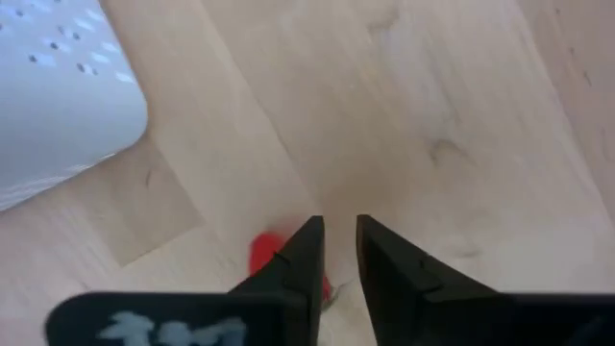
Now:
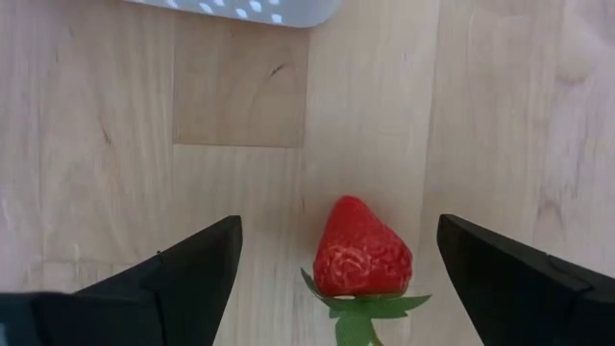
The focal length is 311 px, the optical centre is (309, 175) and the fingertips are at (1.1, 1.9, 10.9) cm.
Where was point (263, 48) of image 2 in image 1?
[128, 170]
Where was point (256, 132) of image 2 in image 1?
[167, 228]
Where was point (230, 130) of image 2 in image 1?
[149, 237]
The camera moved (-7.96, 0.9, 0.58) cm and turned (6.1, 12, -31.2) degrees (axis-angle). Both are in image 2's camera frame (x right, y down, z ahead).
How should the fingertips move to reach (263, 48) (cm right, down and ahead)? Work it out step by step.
Same point in image 1: (128, 170)
Lens distortion: small
With the camera's turn undone = (128, 170) rotated by (-6.1, -12, 31.2) degrees = (60, 78)
Shift in x = 60 − 263 = -203 px
Pixels from centre = 60 − 309 = -249 px
Depth = (focal length × move right − pixels from centre × move ahead) ÷ shift = (311 × (-7.96) − (-249) × 0.58) ÷ (-203) = (-2475.56 − (-144.42)) ÷ (-203) = -2331.14 ÷ (-203) = 11.5 cm
Right of the camera = (x − centre x) × depth ÷ focal length = (263 − 309) × 11.5 ÷ 311 = -1.7 cm
Down from the camera = (y − centre y) × depth ÷ focal length = (48 − 175) × 11.5 ÷ 311 = -4.7 cm
From the fingertips = (right, down, depth) − fingertips = (-1.7, -4.7, 11.5) − (1.1, 1.9, 10.9) = (-2.8, -6.6, 0.6) cm
Between the fingers? no
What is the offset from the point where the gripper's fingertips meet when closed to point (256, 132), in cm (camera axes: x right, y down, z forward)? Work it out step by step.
Same point in image 1: (167, 228)
Lens distortion: small
With the camera's turn undone = (167, 228) rotated by (-6.1, -12, 31.2) degrees = (61, 157)
Shift in x = 61 − 256 = -195 px
Pixels from centre = 61 − 309 = -248 px
Depth = (focal length × move right − pixels from centre × move ahead) ÷ shift = (311 × (-7.96) − (-248) × 0.58) ÷ (-195) = (-2475.56 − (-143.84)) ÷ (-195) = -2331.72 ÷ (-195) = 12.0 cm
Right of the camera = (x − centre x) × depth ÷ focal length = (256 − 309) × 12.0 ÷ 311 = -2.0 cm
Down from the camera = (y − centre y) × depth ÷ focal length = (132 − 175) × 12.0 ÷ 311 = -1.7 cm
From the fingertips = (right, down, depth) − fingertips = (-2.0, -1.7, 12.0) − (1.1, 1.9, 10.9) = (-3.1, -3.6, 1.1) cm
Between the fingers? no
